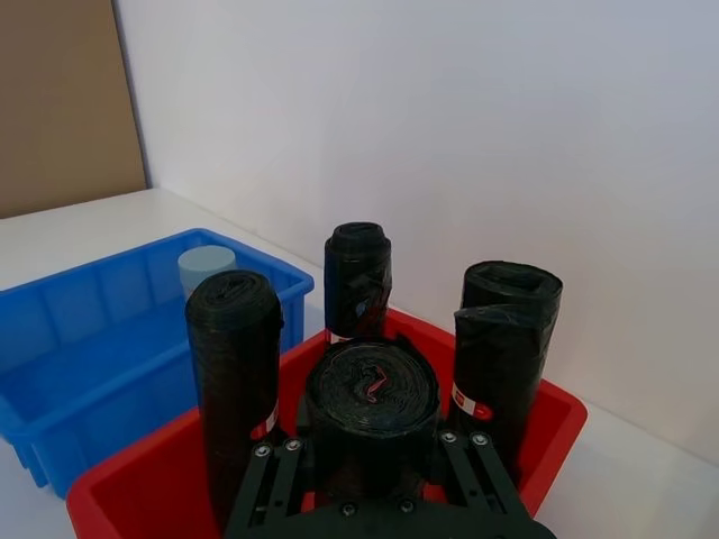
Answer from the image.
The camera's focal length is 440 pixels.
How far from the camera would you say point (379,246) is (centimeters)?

About 26.3 cm

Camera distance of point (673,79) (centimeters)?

About 26.9 cm

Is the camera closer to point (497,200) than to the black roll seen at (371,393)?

No

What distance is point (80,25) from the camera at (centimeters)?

About 64.9 cm

